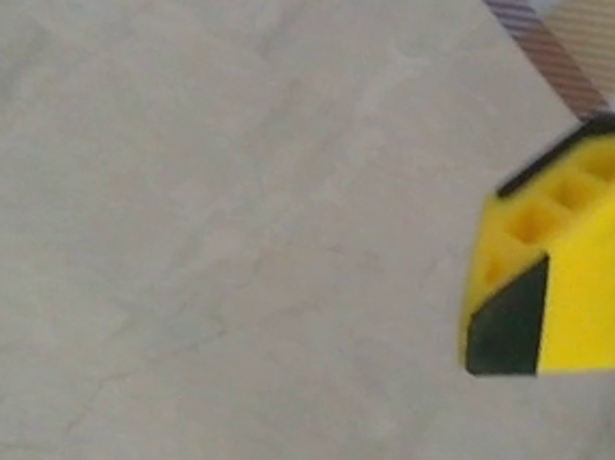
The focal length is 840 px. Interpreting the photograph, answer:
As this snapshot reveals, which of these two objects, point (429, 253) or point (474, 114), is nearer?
point (429, 253)

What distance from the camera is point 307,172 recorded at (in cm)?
46.7

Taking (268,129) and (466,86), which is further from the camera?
(466,86)

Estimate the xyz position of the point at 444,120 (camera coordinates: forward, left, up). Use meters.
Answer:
(0.542, -0.090, 0.071)

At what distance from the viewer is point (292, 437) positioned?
395mm

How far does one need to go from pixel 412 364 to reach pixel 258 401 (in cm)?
9.4

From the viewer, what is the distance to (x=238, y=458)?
378 millimetres

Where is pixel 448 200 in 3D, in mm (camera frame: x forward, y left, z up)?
(514, -88, 19)

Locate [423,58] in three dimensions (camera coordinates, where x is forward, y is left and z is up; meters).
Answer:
(0.559, -0.078, 0.115)

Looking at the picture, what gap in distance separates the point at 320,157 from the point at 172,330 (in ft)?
0.457

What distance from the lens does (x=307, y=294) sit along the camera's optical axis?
433mm

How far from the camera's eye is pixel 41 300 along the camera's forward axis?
14.42 inches

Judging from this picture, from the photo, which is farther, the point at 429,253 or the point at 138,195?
the point at 429,253

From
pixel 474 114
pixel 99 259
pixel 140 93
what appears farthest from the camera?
pixel 474 114

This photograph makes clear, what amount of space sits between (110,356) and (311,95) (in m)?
0.199

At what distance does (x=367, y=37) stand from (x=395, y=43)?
22 mm

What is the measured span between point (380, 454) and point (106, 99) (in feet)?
0.715

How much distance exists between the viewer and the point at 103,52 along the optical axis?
43.4 cm

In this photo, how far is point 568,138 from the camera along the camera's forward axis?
0.624 feet

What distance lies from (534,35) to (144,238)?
42.7cm

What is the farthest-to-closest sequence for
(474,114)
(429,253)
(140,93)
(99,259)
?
(474,114)
(429,253)
(140,93)
(99,259)

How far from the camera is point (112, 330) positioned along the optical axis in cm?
37.6

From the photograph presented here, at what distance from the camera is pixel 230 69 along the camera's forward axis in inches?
18.51
